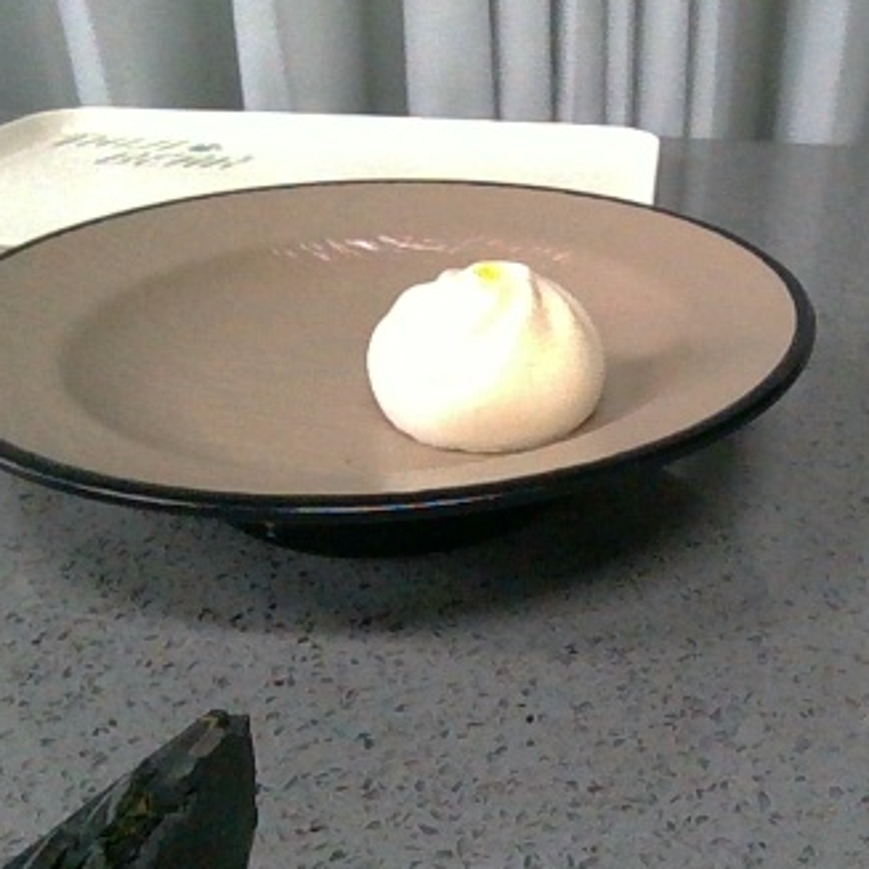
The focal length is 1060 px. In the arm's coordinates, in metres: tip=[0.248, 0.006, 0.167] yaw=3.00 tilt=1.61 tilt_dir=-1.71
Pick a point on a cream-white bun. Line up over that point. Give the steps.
Cream-white bun: at (482, 354)
Going straight down, the gripper lands: below the image
Gap right in the image ≈ -0.031 m
Gap up in the image ≈ 0.155 m
Image right, in the arm's axes = (cos(yaw), sin(yaw)) = (cos(3.00), sin(3.00)) = (-0.990, 0.141)
Image up, in the arm's axes = (-sin(yaw), cos(yaw)) = (-0.141, -0.990)
Move = gap right × image right + gap up × image up = -0.031 × (-0.990, 0.141) + 0.155 × (-0.141, -0.990) = (0.009, -0.158) m
New position = tip + move = (0.248, 0.006) + (0.009, -0.158) = (0.257, -0.152) m
Length of the move = √(0.009² + (-0.158)²) = 0.158 m
Lined up already (within 0.02 m)? 0.158 ≥ 0.02, so no
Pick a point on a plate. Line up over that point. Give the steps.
Plate: at (163, 354)
Going straight down, the gripper lands: below the image
Gap right in the image ≈ -0.126 m
Gap up in the image ≈ 0.201 m
Image right, in the arm's axes = (cos(yaw), sin(yaw)) = (cos(3.00), sin(3.00)) = (-0.990, 0.141)
Image up, in the arm's axes = (-sin(yaw), cos(yaw)) = (-0.141, -0.990)
Move = gap right × image right + gap up × image up = -0.126 × (-0.990, 0.141) + 0.201 × (-0.141, -0.990) = (0.096, -0.217) m
New position = tip + move = (0.248, 0.006) + (0.096, -0.217) = (0.344, -0.211) m
Length of the move = √(0.096² + (-0.217)²) = 0.237 m
Lined up already (within 0.02 m)? 0.237 ≥ 0.02, so no
